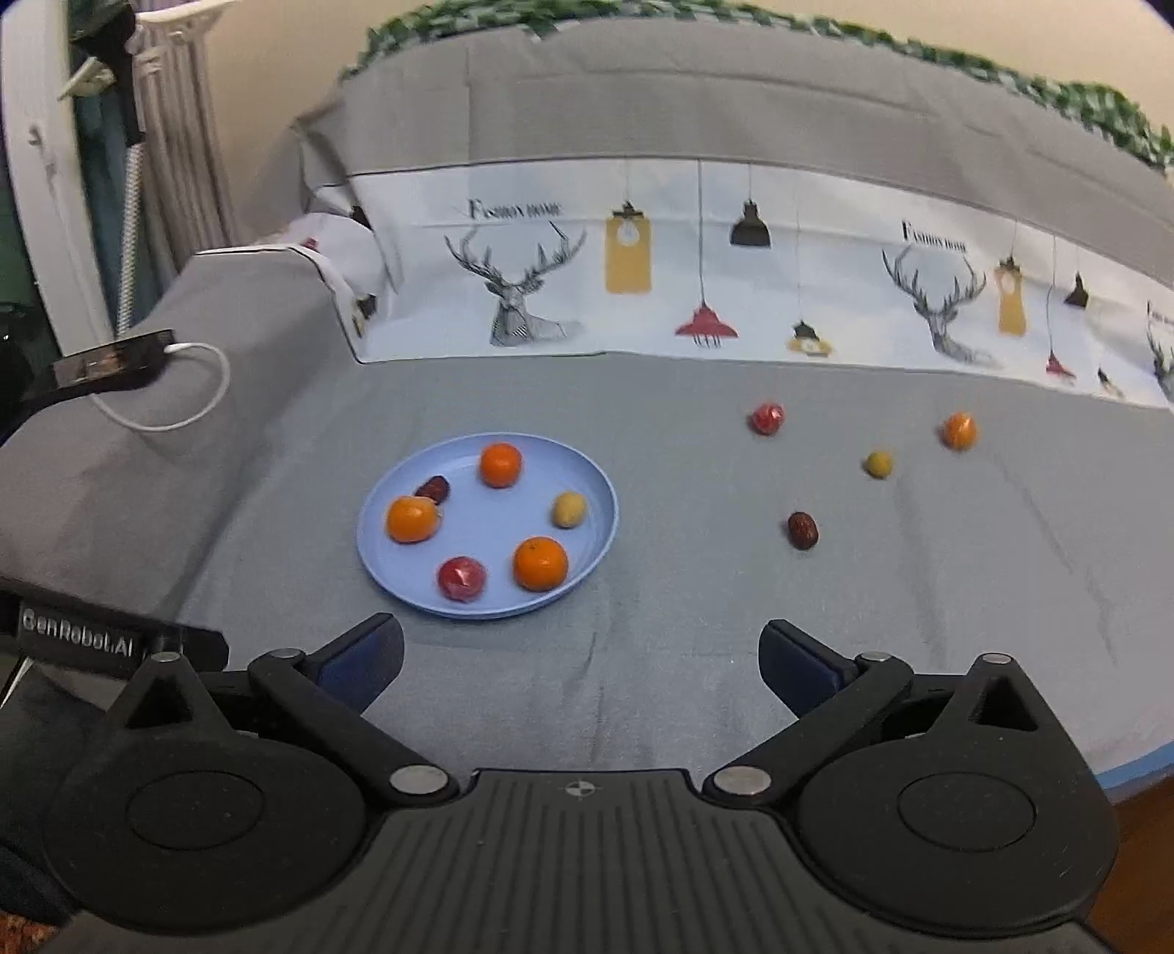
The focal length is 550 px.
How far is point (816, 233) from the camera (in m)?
0.647
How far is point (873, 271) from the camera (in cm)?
65.6
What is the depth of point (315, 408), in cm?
55.7
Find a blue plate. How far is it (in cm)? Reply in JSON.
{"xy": [485, 606], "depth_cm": 36.6}
